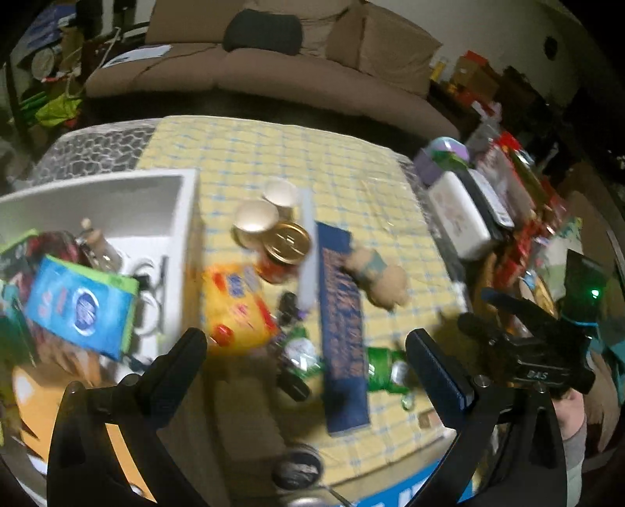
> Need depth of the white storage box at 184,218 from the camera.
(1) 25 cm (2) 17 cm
(2) 17 cm
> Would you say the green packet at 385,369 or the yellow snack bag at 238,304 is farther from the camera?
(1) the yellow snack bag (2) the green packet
(2) the green packet
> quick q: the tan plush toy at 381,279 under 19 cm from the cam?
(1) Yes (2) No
(2) No
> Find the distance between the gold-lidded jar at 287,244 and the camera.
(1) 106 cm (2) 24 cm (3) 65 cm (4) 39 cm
(2) 24 cm
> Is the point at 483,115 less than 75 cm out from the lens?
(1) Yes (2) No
(2) No
